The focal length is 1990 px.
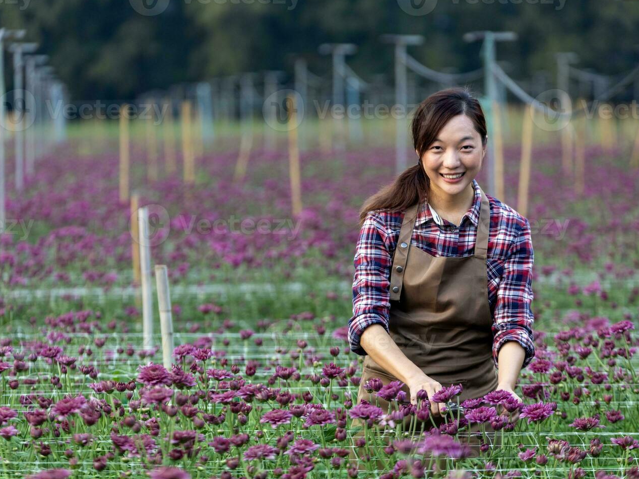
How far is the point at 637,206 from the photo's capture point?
21222mm

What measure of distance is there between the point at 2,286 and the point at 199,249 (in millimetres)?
2513

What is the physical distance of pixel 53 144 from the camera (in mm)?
52497

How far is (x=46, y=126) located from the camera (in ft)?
165

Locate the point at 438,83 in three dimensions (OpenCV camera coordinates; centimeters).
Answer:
(477, -624, 7963)

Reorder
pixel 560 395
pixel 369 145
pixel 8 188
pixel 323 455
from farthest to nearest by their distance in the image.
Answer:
pixel 369 145 > pixel 8 188 > pixel 560 395 > pixel 323 455

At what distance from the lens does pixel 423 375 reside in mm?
4988

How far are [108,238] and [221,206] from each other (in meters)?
6.93

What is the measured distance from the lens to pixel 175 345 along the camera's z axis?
30.0 feet

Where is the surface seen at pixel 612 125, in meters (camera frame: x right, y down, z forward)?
(7.37, -2.88, 50.01)

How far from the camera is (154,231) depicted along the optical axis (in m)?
17.0

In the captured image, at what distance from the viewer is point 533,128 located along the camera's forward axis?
2237 inches

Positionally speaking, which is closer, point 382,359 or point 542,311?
point 382,359

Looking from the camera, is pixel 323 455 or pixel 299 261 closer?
pixel 323 455

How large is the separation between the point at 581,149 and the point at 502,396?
2124cm

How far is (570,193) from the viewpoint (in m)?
24.1

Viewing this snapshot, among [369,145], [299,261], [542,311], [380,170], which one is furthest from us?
[369,145]

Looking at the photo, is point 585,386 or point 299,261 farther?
point 299,261

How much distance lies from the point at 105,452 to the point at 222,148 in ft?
142

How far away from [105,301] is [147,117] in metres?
29.7

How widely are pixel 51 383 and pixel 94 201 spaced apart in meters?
14.5

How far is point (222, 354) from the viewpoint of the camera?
8.15 metres

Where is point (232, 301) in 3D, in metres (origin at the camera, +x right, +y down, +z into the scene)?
(-0.50, 0.36, 11.53)
